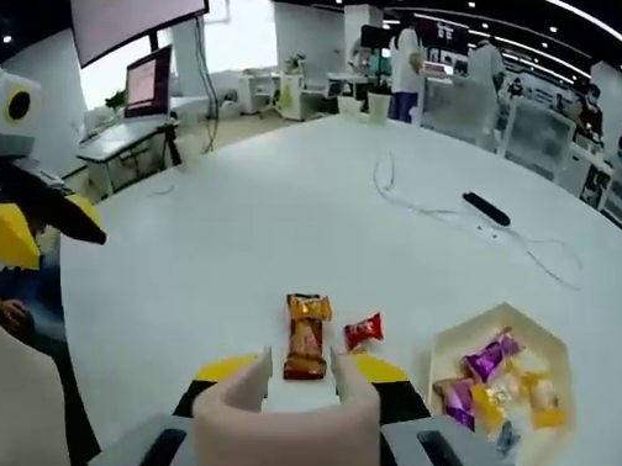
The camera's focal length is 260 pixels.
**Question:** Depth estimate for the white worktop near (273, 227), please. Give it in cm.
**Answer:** 40.1cm

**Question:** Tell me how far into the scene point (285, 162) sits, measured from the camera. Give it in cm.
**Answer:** 60.4cm

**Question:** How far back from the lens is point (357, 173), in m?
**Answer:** 0.552m

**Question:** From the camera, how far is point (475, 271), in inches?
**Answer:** 12.5in

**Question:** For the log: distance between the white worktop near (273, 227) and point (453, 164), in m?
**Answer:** 0.534m

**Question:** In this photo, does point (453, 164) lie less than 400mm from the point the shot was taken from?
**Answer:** no

